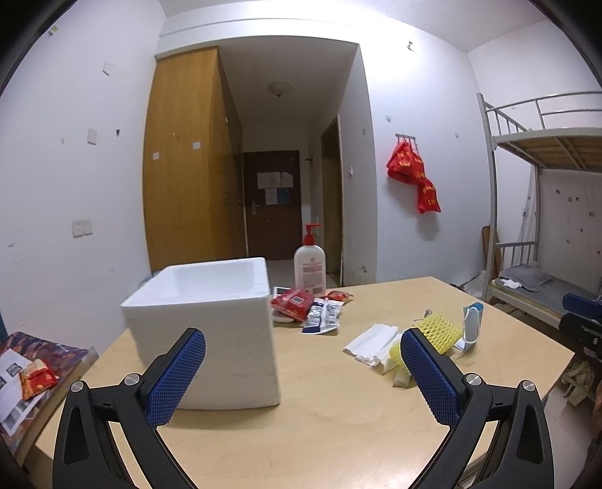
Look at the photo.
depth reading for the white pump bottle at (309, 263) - 58 centimetres.
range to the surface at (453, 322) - 42 centimetres.
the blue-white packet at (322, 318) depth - 47 centimetres.
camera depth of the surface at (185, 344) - 9 centimetres.
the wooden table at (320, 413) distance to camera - 25 centimetres.
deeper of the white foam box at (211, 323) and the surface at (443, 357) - The white foam box at (211, 323).
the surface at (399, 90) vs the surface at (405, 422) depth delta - 127 centimetres.
